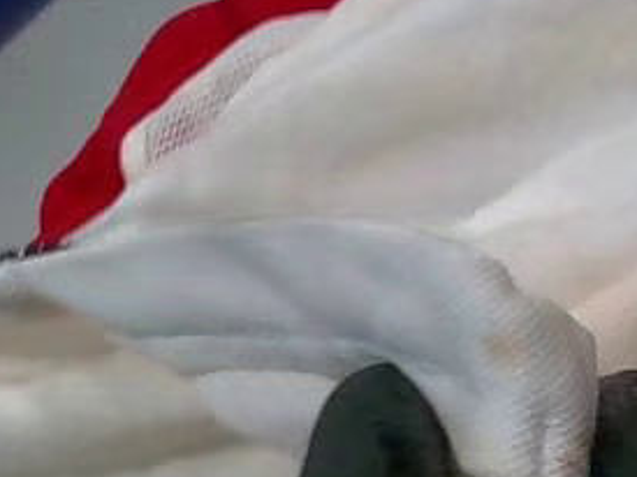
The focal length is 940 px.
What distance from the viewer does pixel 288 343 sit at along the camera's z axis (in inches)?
4.37

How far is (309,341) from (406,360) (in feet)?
0.072

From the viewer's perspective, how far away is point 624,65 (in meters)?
0.185

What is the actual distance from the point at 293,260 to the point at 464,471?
3.7 centimetres

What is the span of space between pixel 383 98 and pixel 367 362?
0.092 meters

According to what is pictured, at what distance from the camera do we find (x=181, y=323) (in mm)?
127

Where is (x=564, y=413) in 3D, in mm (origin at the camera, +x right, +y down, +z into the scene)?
(19, 14, 71)

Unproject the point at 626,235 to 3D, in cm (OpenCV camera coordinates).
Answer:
(3.8, -0.1, 11.4)

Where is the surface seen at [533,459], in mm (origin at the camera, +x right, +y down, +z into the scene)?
(17, 17, 69)

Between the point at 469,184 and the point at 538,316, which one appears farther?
the point at 469,184

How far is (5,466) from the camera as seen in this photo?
0.151 m

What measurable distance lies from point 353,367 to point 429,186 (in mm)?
75

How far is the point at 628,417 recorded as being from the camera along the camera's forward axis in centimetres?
7.2

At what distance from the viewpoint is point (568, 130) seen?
17.1cm

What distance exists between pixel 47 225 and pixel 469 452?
0.322 metres

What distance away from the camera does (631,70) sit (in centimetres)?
18.4

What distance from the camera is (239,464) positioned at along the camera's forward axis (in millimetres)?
137

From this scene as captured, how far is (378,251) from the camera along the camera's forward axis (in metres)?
0.091

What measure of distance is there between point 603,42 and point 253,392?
11.1cm
